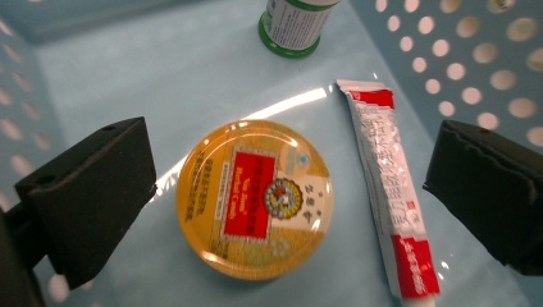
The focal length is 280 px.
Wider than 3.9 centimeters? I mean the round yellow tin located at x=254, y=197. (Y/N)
Y
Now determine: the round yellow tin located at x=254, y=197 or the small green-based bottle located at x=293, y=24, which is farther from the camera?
The small green-based bottle
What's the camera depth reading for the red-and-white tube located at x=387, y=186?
14.1 centimeters
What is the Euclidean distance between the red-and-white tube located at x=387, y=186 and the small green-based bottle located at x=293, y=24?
9.7 centimeters
